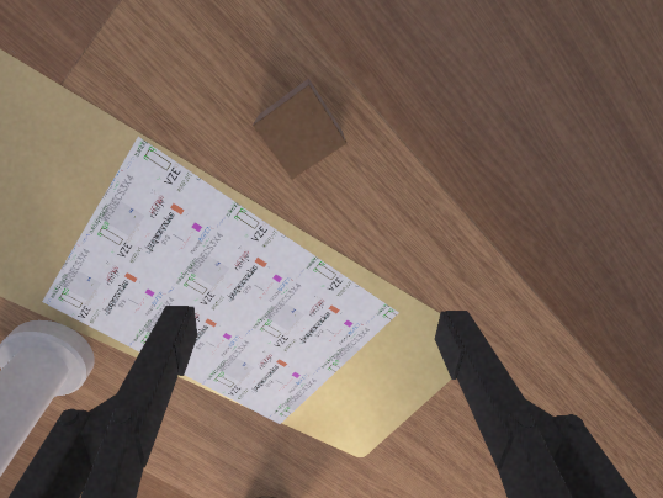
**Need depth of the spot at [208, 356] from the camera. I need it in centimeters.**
about 43.8 cm

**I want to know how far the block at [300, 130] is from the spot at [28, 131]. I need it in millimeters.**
about 229 mm

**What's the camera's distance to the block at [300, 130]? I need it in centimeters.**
about 28.6 cm

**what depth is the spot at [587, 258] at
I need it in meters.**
about 1.132 m

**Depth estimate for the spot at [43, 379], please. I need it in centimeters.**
about 37.6 cm

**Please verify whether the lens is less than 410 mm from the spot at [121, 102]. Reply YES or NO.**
YES

